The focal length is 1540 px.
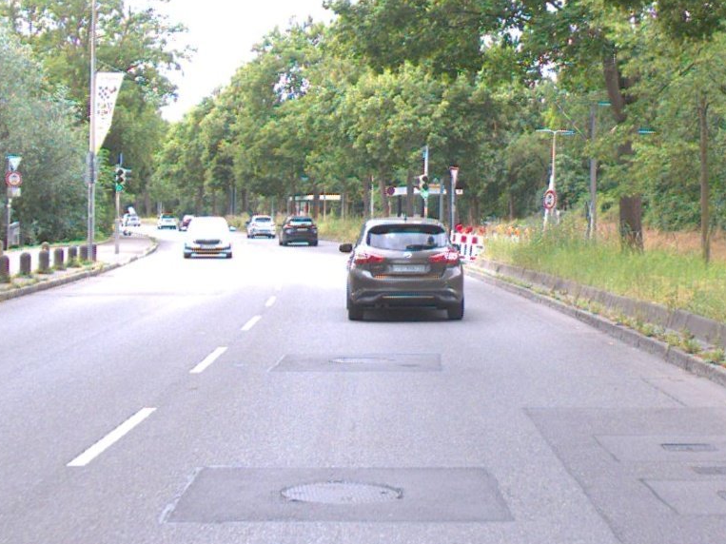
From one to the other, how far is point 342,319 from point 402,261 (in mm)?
2105

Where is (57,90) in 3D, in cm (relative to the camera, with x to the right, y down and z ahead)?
(-1486, -844, 7586)

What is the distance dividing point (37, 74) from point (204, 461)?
221 ft

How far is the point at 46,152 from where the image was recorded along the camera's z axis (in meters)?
73.0

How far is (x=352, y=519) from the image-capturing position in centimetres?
794

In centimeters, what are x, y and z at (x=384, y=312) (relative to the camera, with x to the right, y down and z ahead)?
(33, 57, 2270)

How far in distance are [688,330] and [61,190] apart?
59999 mm

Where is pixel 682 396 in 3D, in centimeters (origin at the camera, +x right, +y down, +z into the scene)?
(282, 105, 1349)

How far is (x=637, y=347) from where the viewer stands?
60.4 feet

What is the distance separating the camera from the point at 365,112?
2475 inches

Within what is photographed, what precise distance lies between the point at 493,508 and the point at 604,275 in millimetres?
17742

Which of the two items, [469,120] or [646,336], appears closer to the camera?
[646,336]

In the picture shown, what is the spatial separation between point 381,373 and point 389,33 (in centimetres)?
2114

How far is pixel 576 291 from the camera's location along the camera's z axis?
87.6ft

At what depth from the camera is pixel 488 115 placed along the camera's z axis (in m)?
64.1

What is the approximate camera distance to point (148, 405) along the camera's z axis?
13005mm

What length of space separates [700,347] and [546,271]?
15714 millimetres

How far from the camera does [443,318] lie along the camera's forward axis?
24.3m

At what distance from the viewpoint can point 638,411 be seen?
12377 mm
